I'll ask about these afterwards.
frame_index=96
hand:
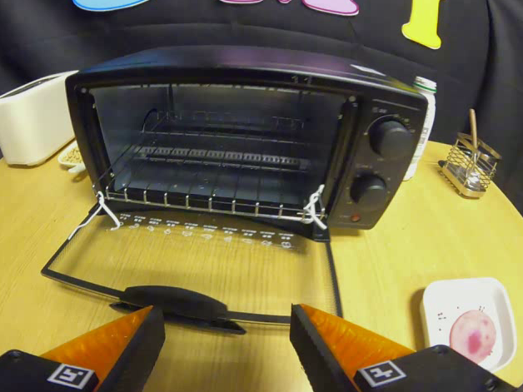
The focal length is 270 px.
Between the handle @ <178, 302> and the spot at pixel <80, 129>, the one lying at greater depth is the spot at pixel <80, 129>.
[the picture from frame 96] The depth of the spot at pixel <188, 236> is 292 mm.
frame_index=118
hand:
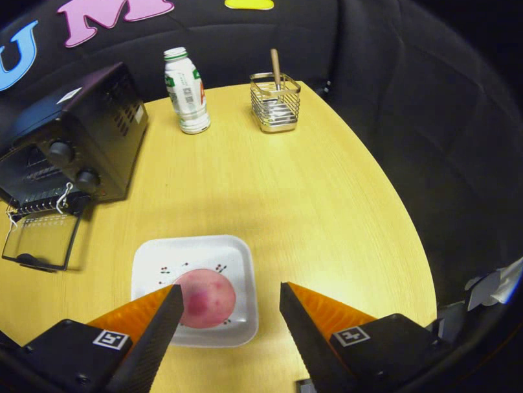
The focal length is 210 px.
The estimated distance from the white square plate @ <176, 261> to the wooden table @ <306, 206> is 195 mm.
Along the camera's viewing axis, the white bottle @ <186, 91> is 311 mm out.
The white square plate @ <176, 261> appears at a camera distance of 244 mm.
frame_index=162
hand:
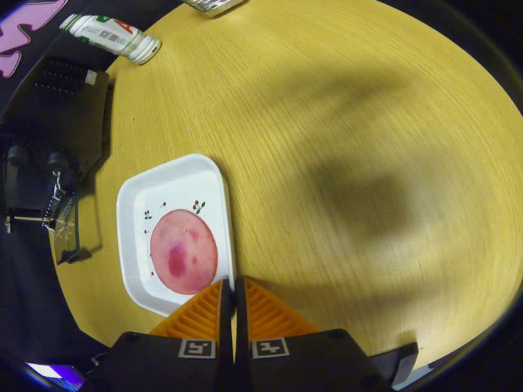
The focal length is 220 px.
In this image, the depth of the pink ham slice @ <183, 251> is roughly 175 mm.
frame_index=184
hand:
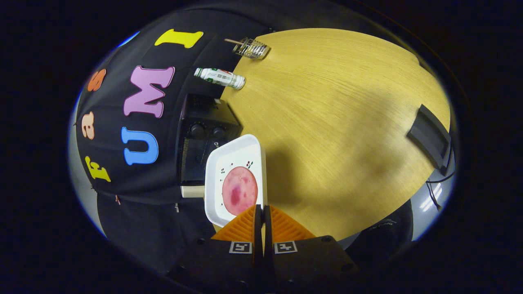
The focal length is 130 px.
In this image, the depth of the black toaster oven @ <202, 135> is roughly 342 mm.
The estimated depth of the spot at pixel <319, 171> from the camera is 221 mm.
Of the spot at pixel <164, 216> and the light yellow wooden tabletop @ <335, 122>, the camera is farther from the spot at pixel <164, 216>.
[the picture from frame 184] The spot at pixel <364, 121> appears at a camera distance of 155 mm.
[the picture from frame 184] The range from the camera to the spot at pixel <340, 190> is 187 mm.
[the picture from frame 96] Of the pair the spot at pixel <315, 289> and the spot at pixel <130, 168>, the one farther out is the spot at pixel <130, 168>.
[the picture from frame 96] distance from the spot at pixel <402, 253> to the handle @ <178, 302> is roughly 262 mm
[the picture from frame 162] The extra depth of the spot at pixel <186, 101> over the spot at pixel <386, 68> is 83 mm.
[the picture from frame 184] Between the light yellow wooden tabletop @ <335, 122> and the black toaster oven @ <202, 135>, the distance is 326 mm.
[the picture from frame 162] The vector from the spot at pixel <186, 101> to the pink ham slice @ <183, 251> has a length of 171 mm.
